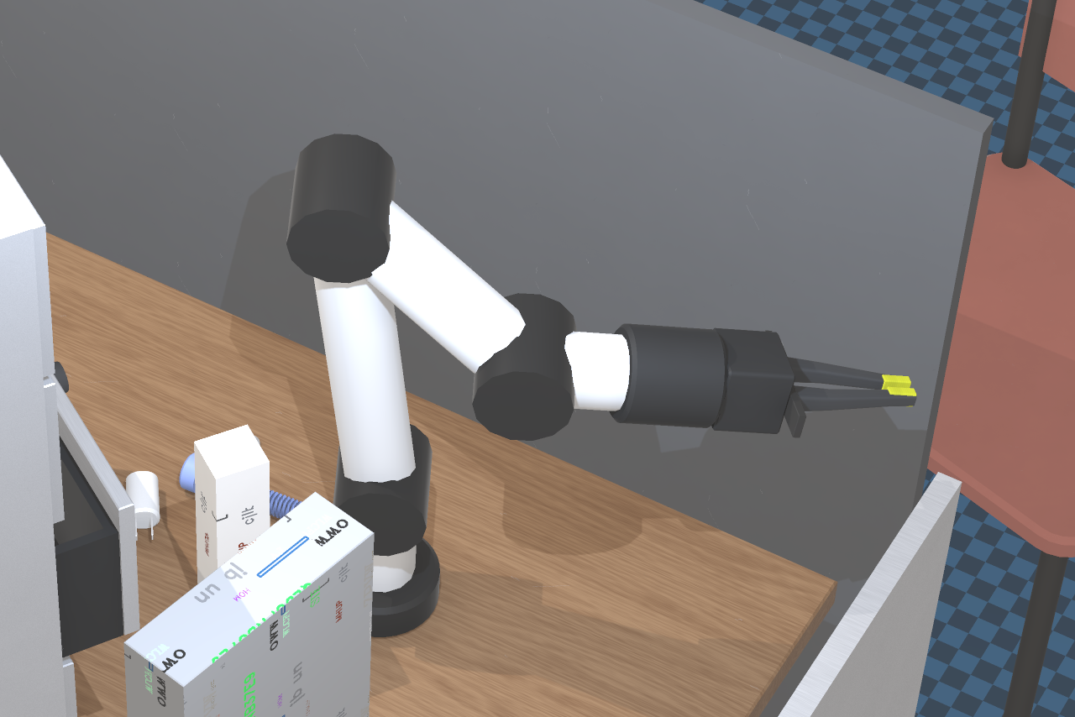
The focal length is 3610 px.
Compute the depth of the charger at (144, 499) in camera coordinates.
Options: 18.9 feet | 6.7 feet | 9.5 feet | 13.4 feet
9.5 feet

From where this photo was taken, how far away is the spot at (419, 617)?
Options: 9.3 feet | 4.6 feet
9.3 feet

distance camera the spot at (427, 387)
Options: 6.4 feet | 10.6 feet
10.6 feet

Is the separation between the spot at (631, 234) and the camera under 20 feet?
Options: No | Yes
Yes

Which one is more in the foreground, the spot at (143, 293) or the spot at (739, 425)?
Options: the spot at (143, 293) | the spot at (739, 425)
the spot at (739, 425)

Quick one: depth of the spot at (116, 469)?
Options: 9.6 feet | 5.9 feet
9.6 feet

For this image, is the spot at (681, 614) less than 20 feet away from the camera?
Options: No | Yes
Yes

